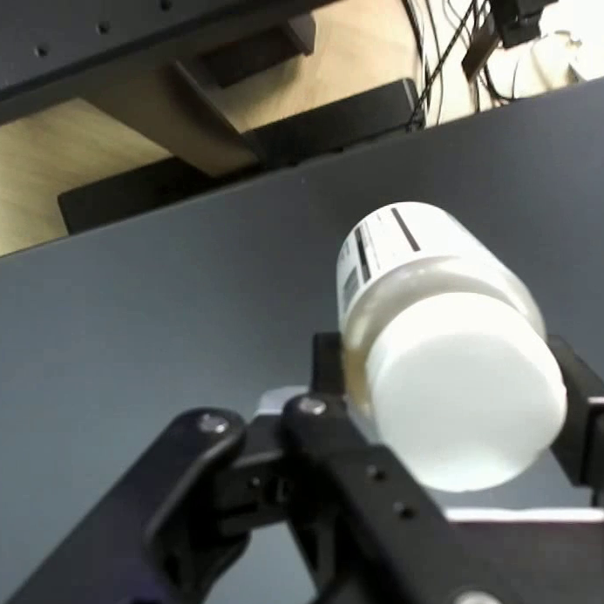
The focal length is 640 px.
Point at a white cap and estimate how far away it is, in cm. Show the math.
Location: (467, 390)
Opposite edges: (398, 316), (528, 465)
Size in the image = √((528 - 398)² + (465 - 316)²) = 198 px
True size ≈ 4.3 cm
Distance = focal length · true size / size in the image = 640 · 4.3 / 198 = 13.9 cm
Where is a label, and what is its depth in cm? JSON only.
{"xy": [410, 231], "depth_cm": 18.2}
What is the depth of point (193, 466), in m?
0.10
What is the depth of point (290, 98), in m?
1.03
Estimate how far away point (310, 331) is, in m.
0.30
